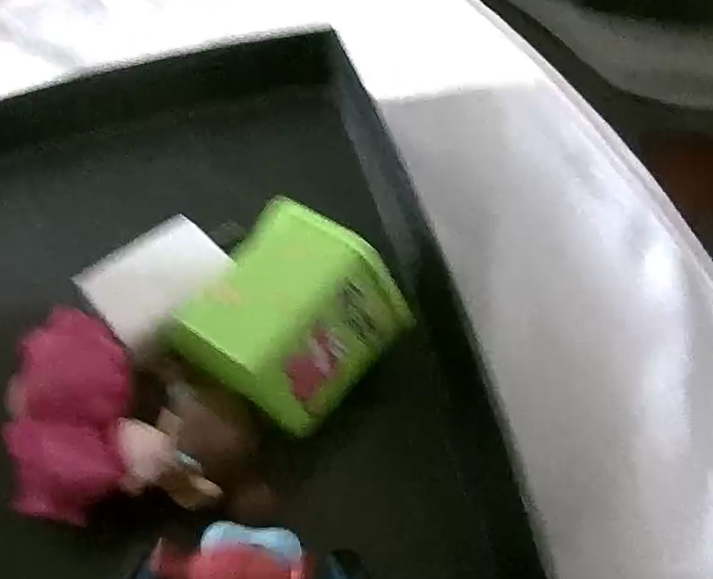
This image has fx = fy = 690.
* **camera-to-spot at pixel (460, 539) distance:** 18.1 centimetres
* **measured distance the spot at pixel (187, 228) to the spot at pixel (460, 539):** 13.9 centimetres
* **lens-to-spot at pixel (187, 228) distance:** 23.8 centimetres
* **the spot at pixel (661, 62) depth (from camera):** 39.8 centimetres
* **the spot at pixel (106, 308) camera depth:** 21.3 centimetres
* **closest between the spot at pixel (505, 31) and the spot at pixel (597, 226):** the spot at pixel (597, 226)
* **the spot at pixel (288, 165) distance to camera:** 28.8 centimetres
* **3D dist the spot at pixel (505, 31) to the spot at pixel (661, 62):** 11.9 centimetres
